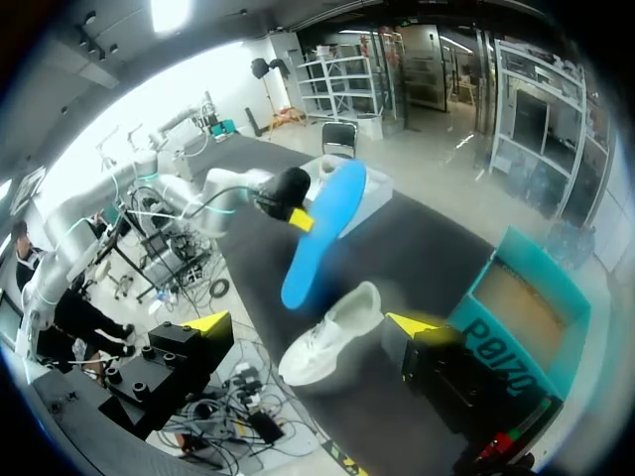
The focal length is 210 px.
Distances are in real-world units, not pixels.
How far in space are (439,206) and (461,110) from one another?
178.47 inches

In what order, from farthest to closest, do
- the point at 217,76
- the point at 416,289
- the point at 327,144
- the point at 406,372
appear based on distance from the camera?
the point at 217,76, the point at 327,144, the point at 416,289, the point at 406,372

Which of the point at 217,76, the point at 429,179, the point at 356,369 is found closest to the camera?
the point at 356,369

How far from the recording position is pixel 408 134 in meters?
2.96

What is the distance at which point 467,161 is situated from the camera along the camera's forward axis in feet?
6.98

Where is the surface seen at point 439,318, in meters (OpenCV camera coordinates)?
(0.317, 0.195, 0.422)

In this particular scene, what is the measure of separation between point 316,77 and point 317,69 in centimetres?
24.3

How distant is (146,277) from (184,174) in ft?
8.93

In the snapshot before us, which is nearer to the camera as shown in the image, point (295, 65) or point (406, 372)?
point (406, 372)

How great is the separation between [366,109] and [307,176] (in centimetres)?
425.1

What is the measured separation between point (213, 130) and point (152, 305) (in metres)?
2.36

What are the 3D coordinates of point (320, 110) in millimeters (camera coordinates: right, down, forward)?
(251, -3195, 4468)

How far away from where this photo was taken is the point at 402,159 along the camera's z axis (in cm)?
244.3

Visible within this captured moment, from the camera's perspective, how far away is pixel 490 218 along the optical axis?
4.778ft

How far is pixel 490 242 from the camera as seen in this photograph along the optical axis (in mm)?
1304

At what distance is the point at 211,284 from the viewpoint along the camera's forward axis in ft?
5.58

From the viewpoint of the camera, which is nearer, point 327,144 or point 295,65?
point 327,144

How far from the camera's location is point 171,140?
10.439ft

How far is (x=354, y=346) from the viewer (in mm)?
439

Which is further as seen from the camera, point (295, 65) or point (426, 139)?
point (295, 65)

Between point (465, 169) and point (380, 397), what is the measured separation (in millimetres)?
2785

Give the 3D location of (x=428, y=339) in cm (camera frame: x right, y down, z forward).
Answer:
(4.7, 4.0, 6.8)

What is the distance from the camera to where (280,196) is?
1.298 feet
